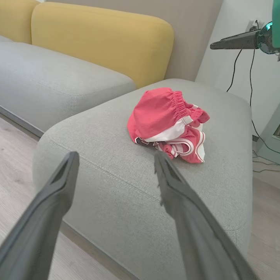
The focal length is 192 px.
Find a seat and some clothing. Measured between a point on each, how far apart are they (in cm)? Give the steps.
Seat: pixel (106, 186), depth ≈ 41.4 cm
Clothing: pixel (166, 120), depth ≈ 41.2 cm
Offset in the image plane ≈ 19.1 cm
Depth offset = 41.4 - 41.2 = 0.2 cm
Total distance = √(offset in the image plane² + depth offset²) = √(19.1² + 0.2²) = 19.1 cm
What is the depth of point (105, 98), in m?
0.916
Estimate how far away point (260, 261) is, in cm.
64.0
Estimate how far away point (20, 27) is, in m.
1.612
